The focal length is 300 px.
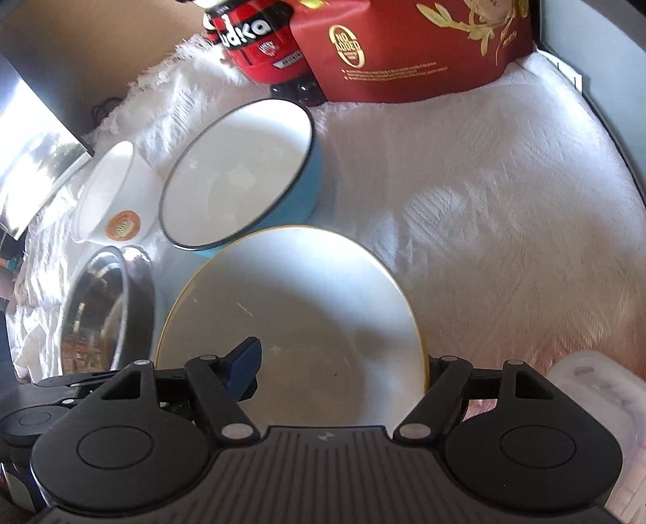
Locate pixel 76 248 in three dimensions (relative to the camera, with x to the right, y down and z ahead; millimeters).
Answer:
(-407, -39, 363)

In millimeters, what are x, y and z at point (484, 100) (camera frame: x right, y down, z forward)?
(148, -160, 220)

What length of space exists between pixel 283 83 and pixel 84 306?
1.148ft

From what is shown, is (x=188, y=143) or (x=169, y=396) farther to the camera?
(x=188, y=143)

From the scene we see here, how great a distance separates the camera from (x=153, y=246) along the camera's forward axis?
12.56 inches

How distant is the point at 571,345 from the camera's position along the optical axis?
0.136m

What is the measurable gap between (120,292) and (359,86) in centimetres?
34.2

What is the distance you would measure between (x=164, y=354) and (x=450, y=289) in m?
0.178

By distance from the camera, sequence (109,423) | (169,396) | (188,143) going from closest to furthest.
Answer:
(109,423) → (169,396) → (188,143)

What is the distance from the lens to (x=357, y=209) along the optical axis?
23.0cm

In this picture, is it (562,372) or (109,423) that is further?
(562,372)

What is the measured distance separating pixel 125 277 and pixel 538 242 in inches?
12.80

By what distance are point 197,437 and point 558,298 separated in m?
0.201

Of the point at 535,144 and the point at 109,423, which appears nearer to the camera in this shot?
the point at 109,423

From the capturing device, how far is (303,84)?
0.937ft

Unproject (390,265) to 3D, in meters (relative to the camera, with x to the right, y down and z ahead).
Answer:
(0.044, -0.004, 0.205)

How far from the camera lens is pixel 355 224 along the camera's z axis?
8.91 inches

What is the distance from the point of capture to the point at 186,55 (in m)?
0.313

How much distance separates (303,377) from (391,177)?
0.544 feet

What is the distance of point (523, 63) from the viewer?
206mm

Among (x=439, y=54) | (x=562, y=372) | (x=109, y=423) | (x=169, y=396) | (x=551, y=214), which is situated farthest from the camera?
(x=439, y=54)

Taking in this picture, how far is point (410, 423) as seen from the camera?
60 millimetres

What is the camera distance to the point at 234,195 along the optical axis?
0.808 feet
